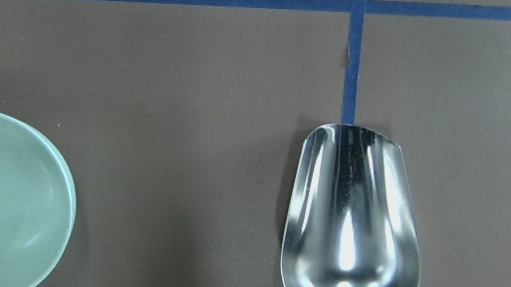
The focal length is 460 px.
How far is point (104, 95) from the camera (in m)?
0.36
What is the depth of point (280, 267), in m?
0.36
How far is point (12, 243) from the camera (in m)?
0.36
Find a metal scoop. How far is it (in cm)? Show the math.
Position in the image: (350, 261)
Edge pixels: (282, 249), (417, 249)
Size in pixels = 417 − 282 = 135 px
Actual size ≈ 9.6 cm
Depth = focal length × actual size / size in pixels = 460 × 9.6 / 135 = 32.7 cm
